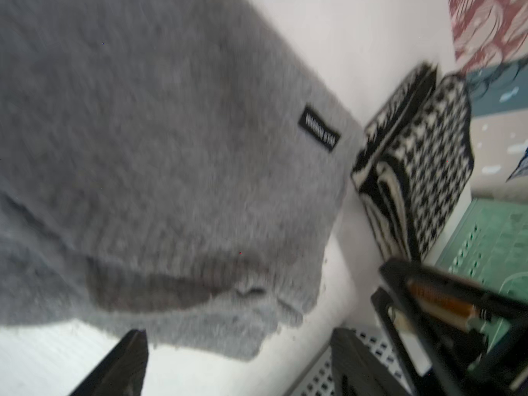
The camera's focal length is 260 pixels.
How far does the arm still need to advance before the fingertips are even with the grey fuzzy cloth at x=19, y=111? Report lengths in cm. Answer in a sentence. Along the gripper's pointing direction, the grey fuzzy cloth at x=19, y=111 lies ahead of the fingertips by 5.3 centimeters.
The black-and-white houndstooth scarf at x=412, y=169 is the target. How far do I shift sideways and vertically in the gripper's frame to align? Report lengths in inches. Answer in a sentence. To line the gripper up with the black-and-white houndstooth scarf at x=412, y=169 in its own frame, it should move 7.7 inches right and 0.9 inches down.
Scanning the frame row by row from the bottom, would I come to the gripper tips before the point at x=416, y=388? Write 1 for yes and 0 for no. 0.
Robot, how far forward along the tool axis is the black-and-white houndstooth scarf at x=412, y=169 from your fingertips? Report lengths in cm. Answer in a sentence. The forward distance from the fingertips along the gripper's axis to the black-and-white houndstooth scarf at x=412, y=169 is 21.0 centimeters.
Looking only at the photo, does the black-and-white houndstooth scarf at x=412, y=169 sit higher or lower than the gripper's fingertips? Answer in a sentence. The black-and-white houndstooth scarf at x=412, y=169 is higher in the photo.
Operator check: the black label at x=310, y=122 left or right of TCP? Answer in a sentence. Compared with the jaws, the black label at x=310, y=122 is off to the right.
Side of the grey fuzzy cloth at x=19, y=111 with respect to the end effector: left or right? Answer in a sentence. Compared with the jaws, the grey fuzzy cloth at x=19, y=111 is off to the left.
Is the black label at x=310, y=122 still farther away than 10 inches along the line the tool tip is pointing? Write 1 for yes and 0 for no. 0
